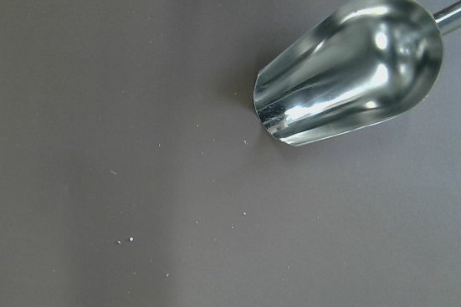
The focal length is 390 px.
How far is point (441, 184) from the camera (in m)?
0.35
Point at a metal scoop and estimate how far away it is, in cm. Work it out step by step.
Location: (368, 63)
Endpoints: (338, 10), (409, 108)
Size in pixels = sqrt((409 - 338)^2 + (108 - 10)^2) = 121 px
True size ≈ 9.7 cm
Distance from the camera = focal length * true size / size in pixels = 390 * 9.7 / 121 = 31.3 cm
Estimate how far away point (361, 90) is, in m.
0.32
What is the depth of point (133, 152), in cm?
34.4
